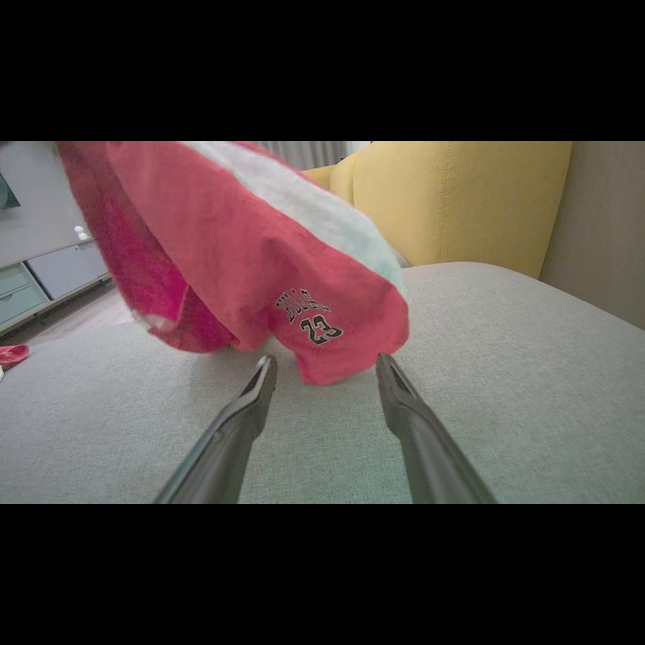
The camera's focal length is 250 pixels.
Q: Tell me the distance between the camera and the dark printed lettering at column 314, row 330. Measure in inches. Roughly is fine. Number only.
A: 8
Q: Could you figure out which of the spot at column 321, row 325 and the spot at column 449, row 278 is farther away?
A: spot at column 449, row 278
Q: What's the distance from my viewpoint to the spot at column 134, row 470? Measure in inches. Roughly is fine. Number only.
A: 7
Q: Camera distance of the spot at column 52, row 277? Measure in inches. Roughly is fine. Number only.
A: 71
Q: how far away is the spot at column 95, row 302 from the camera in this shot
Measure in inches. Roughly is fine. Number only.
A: 84
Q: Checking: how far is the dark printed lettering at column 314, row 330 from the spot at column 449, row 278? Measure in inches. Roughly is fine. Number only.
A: 12
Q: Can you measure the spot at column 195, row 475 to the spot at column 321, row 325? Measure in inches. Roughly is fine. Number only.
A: 5
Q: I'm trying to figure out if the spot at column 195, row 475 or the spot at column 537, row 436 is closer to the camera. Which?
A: spot at column 195, row 475
